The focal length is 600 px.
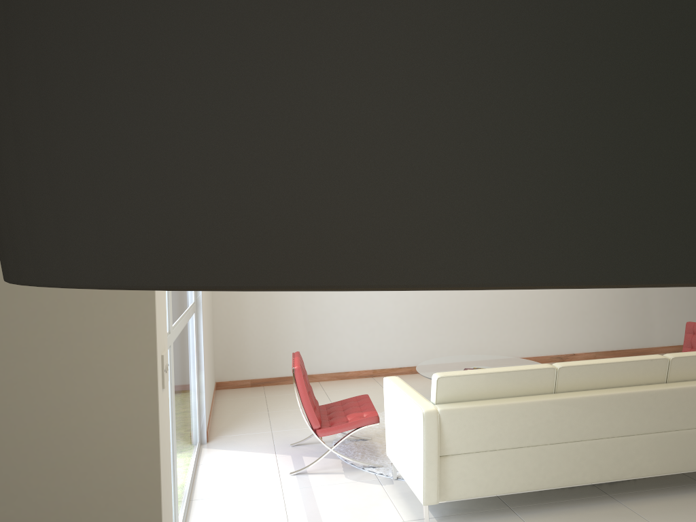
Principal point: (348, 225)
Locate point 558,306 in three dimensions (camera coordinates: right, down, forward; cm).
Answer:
(291, 112, 831)

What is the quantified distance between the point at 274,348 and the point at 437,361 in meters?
2.14

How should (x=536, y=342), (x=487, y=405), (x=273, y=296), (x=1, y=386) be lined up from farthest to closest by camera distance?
1. (x=536, y=342)
2. (x=273, y=296)
3. (x=487, y=405)
4. (x=1, y=386)

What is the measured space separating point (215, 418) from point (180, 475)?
2.49 meters

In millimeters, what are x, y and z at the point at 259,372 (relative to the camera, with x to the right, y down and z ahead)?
(-1105, 1841, 7553)

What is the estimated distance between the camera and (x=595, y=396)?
3.69 metres

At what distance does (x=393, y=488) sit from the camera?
4224 mm

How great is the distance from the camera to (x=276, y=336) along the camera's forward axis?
7608 mm

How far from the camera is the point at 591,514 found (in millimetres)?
3705

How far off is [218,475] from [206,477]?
0.09 metres

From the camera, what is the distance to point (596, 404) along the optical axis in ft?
12.1

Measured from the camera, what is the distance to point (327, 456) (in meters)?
4.92

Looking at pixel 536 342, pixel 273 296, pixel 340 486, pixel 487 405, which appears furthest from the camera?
pixel 536 342

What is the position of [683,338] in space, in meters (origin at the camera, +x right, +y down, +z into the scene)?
(4.82, 1.62, 8.64)

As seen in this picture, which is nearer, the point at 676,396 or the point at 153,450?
the point at 153,450

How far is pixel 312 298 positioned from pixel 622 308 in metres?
4.39

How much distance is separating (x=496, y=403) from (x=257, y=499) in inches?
71.0

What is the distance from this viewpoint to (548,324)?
8.28 m

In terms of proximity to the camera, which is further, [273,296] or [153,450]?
[273,296]

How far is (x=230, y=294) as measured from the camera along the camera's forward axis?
24.7 feet

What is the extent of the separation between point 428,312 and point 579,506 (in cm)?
422

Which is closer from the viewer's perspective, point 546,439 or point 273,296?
point 546,439

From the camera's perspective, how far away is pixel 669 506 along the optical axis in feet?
12.3
